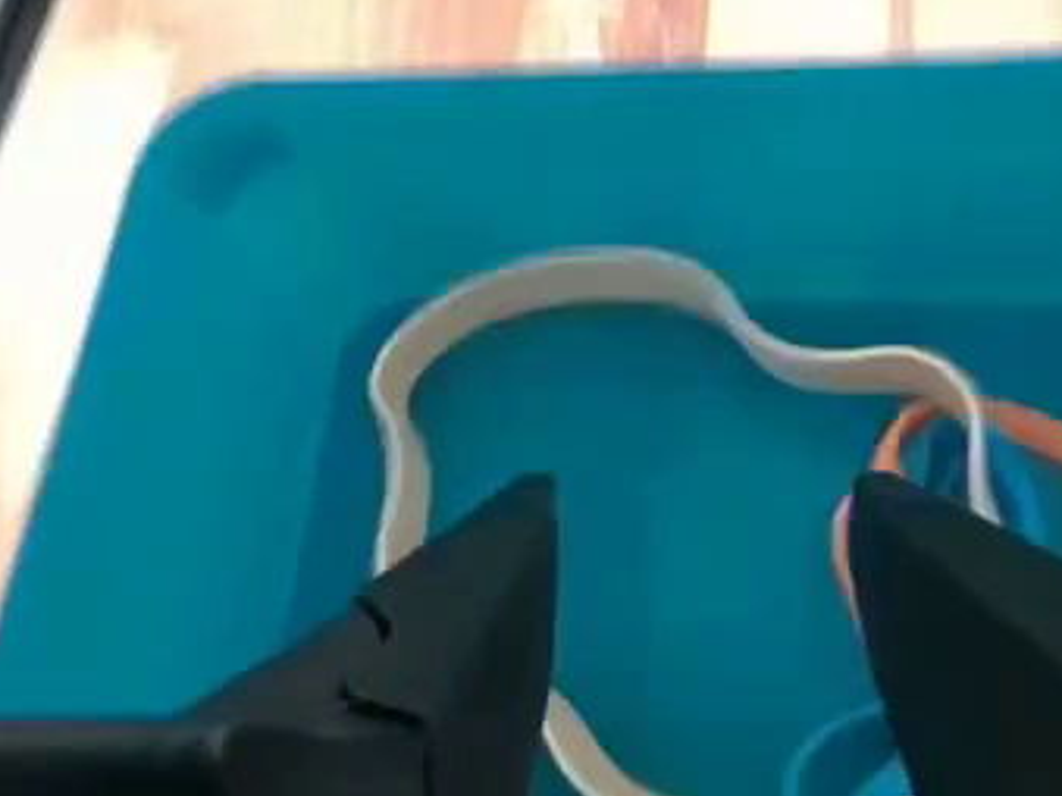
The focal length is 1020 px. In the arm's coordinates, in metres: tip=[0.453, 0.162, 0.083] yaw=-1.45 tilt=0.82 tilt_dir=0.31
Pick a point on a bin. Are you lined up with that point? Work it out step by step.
Bin: at (274, 239)
Going straight down, the gripper lands at: (756, 637)
Gap right in the image ≈ -0.082 m
Gap up in the image ≈ 0.068 m
Image right, in the arm's axes = (cos(yaw), sin(yaw)) = (cos(-1.45), sin(-1.45)) = (0.121, -0.993)
Image up, in the arm's axes = (-sin(yaw), cos(yaw)) = (0.993, 0.121)
Move = gap right × image right + gap up × image up = -0.082 × (0.121, -0.993) + 0.068 × (0.993, 0.121) = (0.058, 0.090) m
New position = tip + move = (0.453, 0.162) + (0.058, 0.090) = (0.511, 0.252) m
Distance to move = √(0.058² + 0.090²) = 0.107 m
Lined up (within 0.02 m)? 0.107 ≥ 0.02, so no
